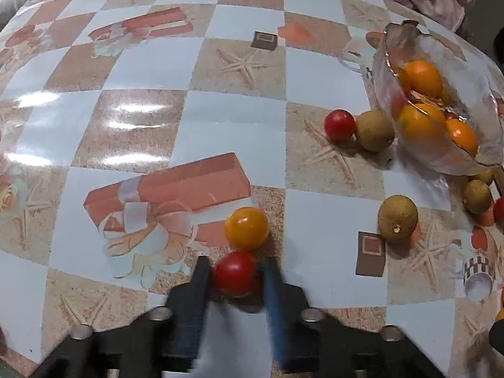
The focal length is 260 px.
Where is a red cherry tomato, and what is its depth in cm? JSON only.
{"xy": [235, 279], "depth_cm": 11.3}
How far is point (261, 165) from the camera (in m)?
0.148
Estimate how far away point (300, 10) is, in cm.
20.8
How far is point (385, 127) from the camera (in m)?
0.138
